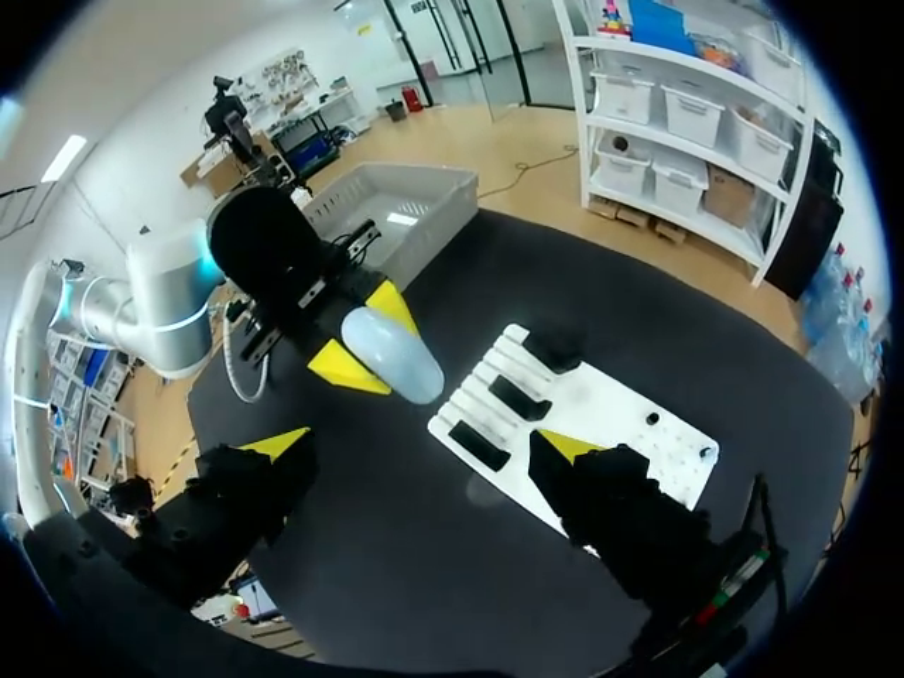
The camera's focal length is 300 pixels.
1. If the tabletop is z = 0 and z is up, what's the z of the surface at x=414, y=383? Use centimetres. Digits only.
19.2
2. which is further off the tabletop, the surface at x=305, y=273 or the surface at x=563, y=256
surface at x=305, y=273
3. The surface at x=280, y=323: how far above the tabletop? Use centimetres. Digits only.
19.0
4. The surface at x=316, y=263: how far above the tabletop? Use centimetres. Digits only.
19.7
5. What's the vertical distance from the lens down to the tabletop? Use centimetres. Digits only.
30.6
